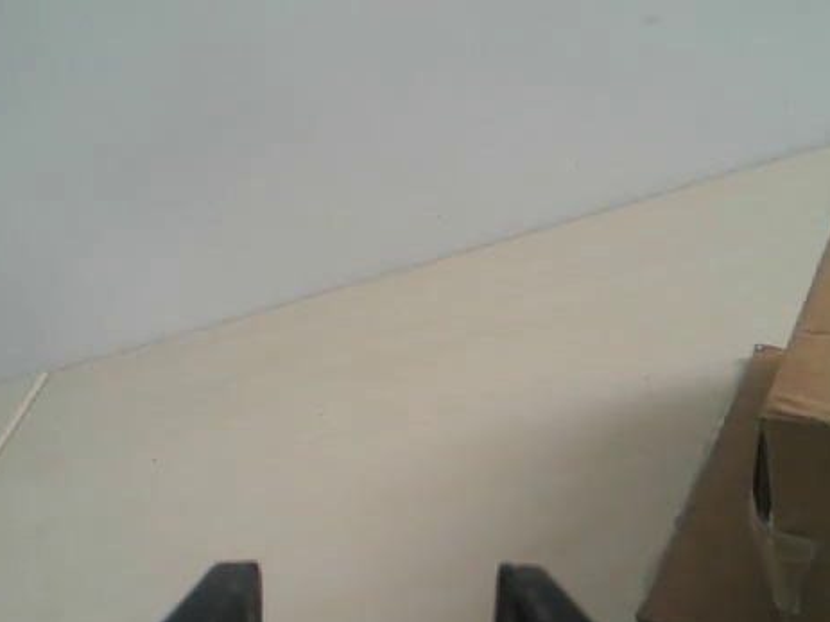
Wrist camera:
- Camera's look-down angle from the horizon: 26 degrees
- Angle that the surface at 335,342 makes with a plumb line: 90 degrees
